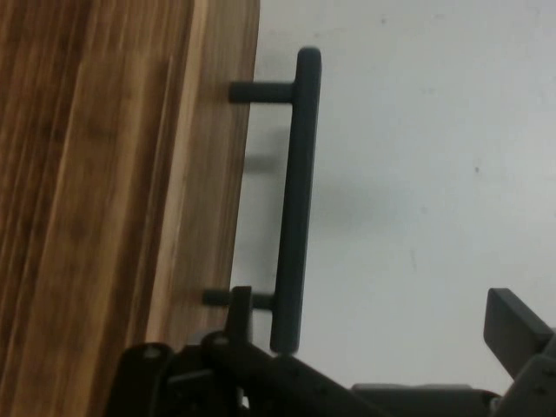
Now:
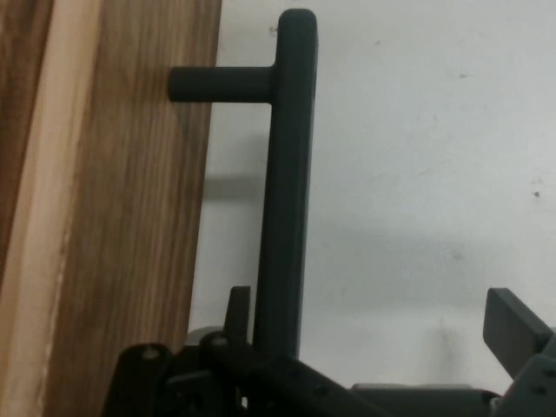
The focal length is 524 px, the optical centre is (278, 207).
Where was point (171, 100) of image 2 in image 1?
[229, 102]
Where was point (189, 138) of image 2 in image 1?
[237, 128]
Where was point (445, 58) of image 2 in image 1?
[411, 78]
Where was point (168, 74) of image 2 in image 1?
[229, 85]
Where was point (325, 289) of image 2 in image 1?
[325, 232]
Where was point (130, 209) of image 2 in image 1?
[209, 168]
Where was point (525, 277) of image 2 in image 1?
[457, 224]
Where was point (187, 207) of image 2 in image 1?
[234, 174]
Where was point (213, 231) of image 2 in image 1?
[249, 193]
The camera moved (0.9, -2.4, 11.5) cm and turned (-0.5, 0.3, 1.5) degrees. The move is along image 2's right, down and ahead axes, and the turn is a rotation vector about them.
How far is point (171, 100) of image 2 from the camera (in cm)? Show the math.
In image 1: (229, 102)
Lens distortion: small
Corrected for the turn = (229, 102) rotated by (0.5, -0.3, -1.5) degrees = (223, 99)
Shift in x = 223 - 171 = 52 px
Pixels from centre = 223 - 278 = -55 px
Depth = (focal length * move right - pixels from centre * move ahead) / shift = (524 * 0.9 - (-55) * 11.5) / 52 = (471.6 - (-632.5)) / 52 = 1104.1 / 52 = 21.2 cm
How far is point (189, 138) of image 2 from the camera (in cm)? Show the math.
In image 1: (237, 128)
Lens distortion: small
Corrected for the turn = (237, 128) rotated by (0.5, -0.3, -1.5) degrees = (232, 124)
Shift in x = 232 - 189 = 43 px
Pixels from centre = 232 - 278 = -46 px
Depth = (focal length * move right - pixels from centre * move ahead) / shift = (524 * 0.9 - (-46) * 11.5) / 43 = (471.6 - (-529)) / 43 = 1000.6 / 43 = 23.3 cm
